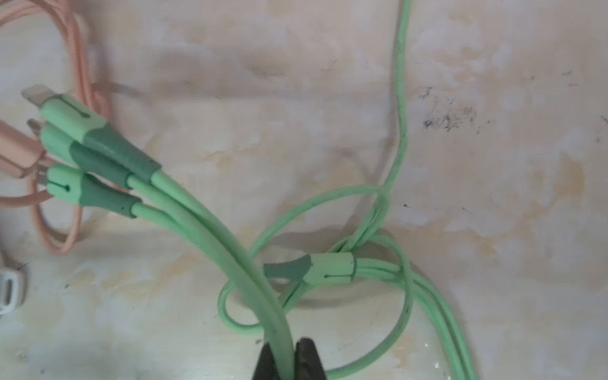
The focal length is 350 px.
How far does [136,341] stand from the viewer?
0.17m

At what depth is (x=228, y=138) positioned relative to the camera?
0.581 feet

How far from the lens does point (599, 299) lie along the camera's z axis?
0.581 feet

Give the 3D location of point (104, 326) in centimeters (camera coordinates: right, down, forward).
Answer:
(-9.8, 6.2, 17.3)

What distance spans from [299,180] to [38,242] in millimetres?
135

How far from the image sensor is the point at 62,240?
0.17 metres

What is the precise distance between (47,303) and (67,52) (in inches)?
4.77

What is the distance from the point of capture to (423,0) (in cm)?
18.2

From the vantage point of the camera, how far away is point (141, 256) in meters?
0.17

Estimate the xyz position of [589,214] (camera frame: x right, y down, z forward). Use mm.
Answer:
(137, 10, 179)

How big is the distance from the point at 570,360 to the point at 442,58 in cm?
14.6

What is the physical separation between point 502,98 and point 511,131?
1.7 centimetres

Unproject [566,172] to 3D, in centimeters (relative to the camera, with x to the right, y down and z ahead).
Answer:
(12.8, -0.9, 17.9)

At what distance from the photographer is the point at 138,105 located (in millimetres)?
177

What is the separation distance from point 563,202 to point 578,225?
12 mm

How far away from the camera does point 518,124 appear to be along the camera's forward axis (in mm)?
180

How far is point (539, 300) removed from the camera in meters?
0.18

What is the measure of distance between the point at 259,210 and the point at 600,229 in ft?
0.54
